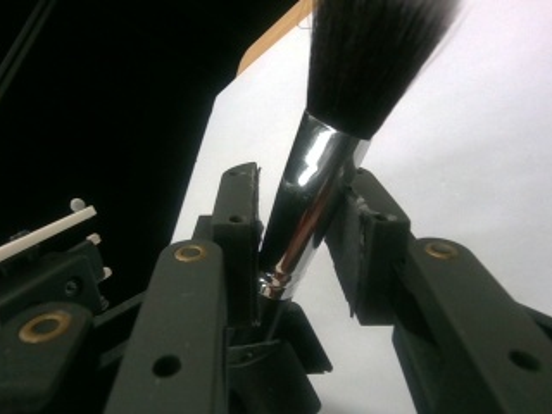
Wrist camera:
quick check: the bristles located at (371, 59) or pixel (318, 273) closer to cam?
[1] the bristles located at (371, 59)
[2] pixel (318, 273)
[1]
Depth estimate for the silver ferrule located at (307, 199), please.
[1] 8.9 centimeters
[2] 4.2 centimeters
[1]
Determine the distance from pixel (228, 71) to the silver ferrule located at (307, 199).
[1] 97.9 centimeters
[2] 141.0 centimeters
[2]
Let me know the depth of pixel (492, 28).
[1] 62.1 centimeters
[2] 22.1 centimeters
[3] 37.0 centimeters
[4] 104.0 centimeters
[2]
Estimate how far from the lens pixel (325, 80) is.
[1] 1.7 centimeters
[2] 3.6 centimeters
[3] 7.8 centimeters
[3]
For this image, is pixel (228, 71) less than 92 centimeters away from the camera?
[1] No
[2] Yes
[1]
